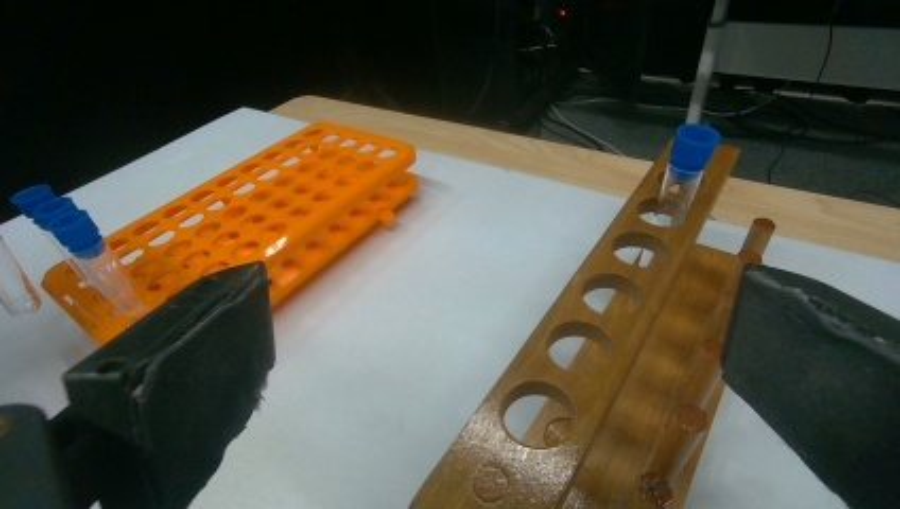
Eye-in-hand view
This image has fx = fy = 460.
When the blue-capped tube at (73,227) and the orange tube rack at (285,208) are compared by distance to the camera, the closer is the blue-capped tube.
